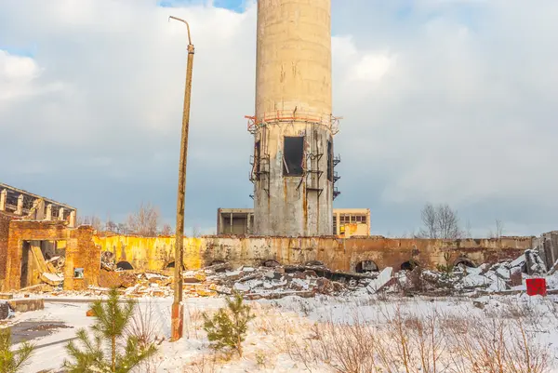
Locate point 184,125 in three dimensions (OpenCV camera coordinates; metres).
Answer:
(-2.14, -1.39, 10.76)

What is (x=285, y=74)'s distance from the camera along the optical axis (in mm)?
35906

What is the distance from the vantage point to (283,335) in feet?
34.0

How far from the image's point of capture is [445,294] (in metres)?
18.3

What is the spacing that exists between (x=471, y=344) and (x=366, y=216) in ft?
208

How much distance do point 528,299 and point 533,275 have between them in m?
7.24

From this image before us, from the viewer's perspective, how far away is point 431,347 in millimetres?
8266

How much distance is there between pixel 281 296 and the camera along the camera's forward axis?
19266mm

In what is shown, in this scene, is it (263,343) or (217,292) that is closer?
(263,343)

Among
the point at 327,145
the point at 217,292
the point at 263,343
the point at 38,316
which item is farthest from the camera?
the point at 327,145

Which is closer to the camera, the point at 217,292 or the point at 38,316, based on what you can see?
the point at 38,316

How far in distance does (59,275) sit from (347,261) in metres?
15.6

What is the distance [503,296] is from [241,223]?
50.0 meters

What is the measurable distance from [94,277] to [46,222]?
11.4 feet

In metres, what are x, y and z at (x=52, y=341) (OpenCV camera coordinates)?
(-4.99, 3.42, 10.45)

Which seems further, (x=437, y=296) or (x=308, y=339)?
(x=437, y=296)

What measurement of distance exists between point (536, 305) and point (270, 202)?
2417 cm

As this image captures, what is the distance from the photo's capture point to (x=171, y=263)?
28594 millimetres

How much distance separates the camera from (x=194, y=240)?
28156mm

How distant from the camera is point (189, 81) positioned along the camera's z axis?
36.2 ft

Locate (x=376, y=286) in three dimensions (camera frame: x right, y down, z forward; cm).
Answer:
(409, 423, 1997)

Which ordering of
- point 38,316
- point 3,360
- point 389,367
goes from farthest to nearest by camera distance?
point 38,316 → point 389,367 → point 3,360

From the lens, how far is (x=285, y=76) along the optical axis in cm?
3588
